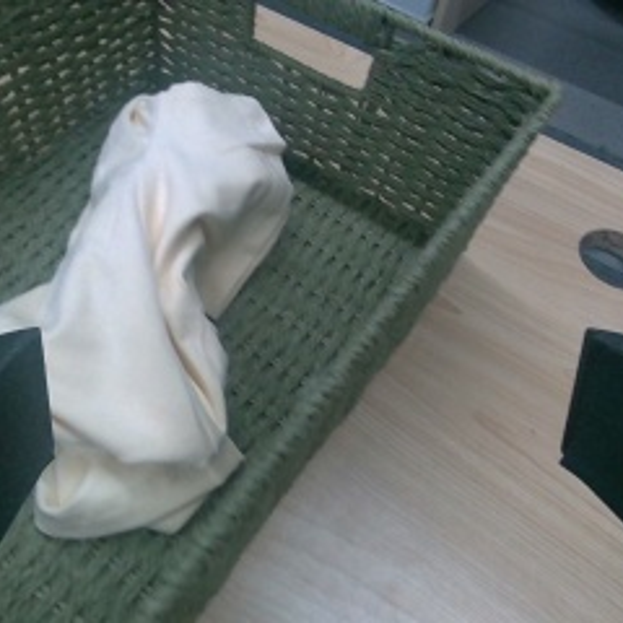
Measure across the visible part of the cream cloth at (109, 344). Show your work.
True size ≈ 20.9 cm
Endpoints: (73, 536), (158, 95)
Size in pixels = √((158 − 73)² + (536 − 95)²) = 449 px
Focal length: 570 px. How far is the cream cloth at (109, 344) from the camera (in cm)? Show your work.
Distance from the camera = focal length × true size ÷ size in pixels = 570 × 20.9 ÷ 449 = 26.5 cm
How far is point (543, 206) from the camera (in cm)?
37.6
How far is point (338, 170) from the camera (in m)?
0.366
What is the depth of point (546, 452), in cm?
28.0
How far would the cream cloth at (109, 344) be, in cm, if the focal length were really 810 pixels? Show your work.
Distance from the camera = focal length × true size ÷ size in pixels = 810 × 20.9 ÷ 449 = 37.7 cm
